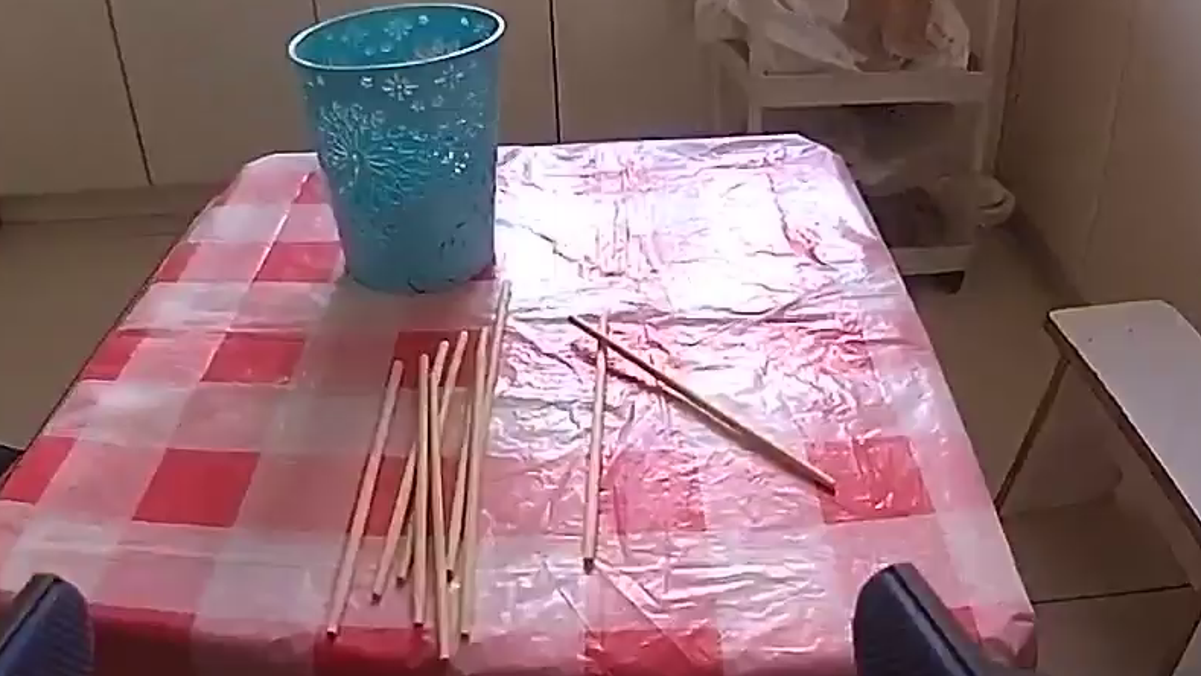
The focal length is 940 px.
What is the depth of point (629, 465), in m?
0.451
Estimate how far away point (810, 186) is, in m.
0.673
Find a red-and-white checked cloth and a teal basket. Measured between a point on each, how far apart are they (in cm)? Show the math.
Red-and-white checked cloth: at (192, 481), depth ≈ 46.3 cm
Teal basket: at (404, 82), depth ≈ 51.6 cm
Difference across the image ≈ 24.1 cm
Depth difference = 51.6 − 46.3 = 5.3 cm
Total distance = √(difference across the image² + depth difference²) = √(24.1² + 5.3²) = 24.7 cm
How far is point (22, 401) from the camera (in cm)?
126.4
